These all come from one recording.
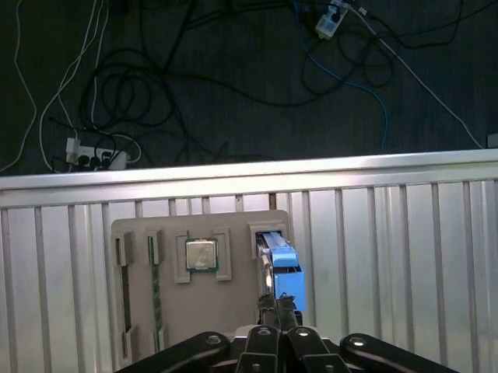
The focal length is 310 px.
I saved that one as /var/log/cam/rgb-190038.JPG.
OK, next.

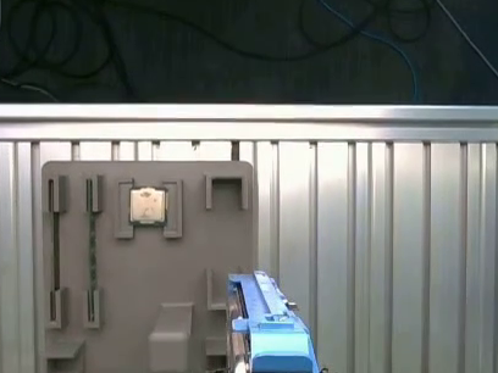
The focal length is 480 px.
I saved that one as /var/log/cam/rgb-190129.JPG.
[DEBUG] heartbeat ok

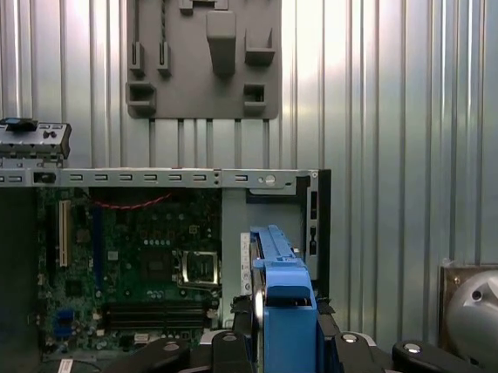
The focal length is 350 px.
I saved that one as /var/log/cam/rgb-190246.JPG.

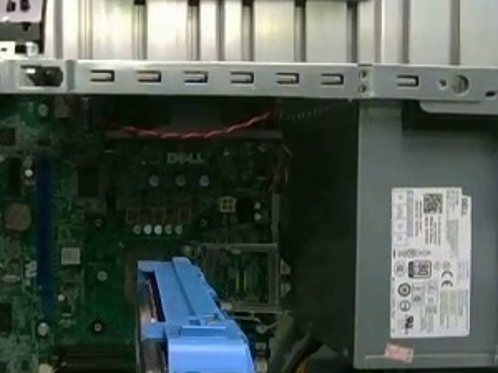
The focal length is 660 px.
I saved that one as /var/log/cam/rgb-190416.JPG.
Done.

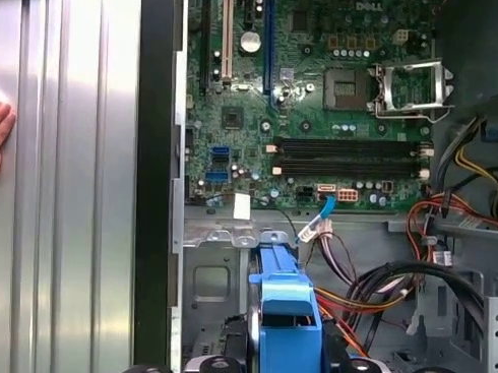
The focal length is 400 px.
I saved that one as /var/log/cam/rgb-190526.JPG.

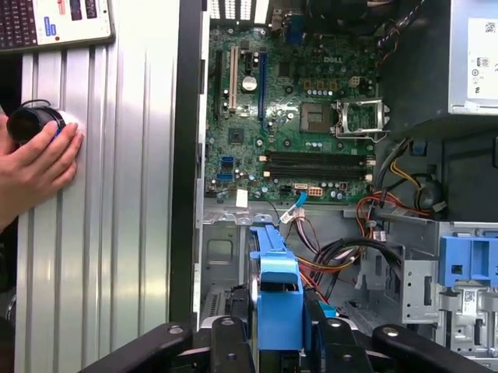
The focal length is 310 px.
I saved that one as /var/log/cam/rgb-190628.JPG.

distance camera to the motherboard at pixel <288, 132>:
44.6 cm.
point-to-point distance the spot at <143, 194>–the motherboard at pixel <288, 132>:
23.2 cm.
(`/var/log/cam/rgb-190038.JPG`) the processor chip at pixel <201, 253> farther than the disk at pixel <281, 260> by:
14.0 cm.
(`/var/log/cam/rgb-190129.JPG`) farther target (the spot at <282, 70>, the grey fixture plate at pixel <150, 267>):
The spot at <282, 70>.
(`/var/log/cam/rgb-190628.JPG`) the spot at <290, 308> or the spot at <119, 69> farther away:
The spot at <119, 69>.
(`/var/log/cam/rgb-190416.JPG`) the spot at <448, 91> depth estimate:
33.9 cm.
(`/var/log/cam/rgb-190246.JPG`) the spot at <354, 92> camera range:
49.1 cm.
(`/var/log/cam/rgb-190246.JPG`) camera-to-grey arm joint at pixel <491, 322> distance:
43.8 cm.
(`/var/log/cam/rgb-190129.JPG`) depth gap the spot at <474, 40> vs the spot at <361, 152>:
89.3 cm.
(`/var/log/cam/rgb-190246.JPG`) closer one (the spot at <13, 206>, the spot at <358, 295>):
The spot at <13, 206>.
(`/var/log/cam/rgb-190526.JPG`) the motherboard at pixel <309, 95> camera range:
40.8 cm.
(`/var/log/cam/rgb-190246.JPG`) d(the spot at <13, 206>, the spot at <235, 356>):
41.7 cm.
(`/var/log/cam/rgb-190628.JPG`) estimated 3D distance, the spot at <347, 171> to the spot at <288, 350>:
34.0 cm.
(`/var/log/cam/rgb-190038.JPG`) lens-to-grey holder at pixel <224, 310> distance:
35.9 cm.
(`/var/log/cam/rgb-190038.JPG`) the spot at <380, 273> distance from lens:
37.0 cm.
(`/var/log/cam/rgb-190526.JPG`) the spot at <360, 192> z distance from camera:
40.3 cm.
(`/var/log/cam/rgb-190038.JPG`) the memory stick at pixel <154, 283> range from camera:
33.7 cm.
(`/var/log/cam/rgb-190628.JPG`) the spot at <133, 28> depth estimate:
44.6 cm.
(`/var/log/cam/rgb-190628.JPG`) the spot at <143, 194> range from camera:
45.3 cm.
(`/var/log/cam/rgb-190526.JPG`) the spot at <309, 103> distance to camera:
40.8 cm.
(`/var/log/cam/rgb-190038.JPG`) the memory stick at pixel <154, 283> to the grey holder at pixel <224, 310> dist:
8.8 cm.
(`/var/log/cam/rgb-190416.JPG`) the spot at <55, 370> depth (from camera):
45.1 cm.
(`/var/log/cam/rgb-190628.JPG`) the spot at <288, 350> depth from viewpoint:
14.2 cm.
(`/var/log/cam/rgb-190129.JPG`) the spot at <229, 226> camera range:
48.2 cm.
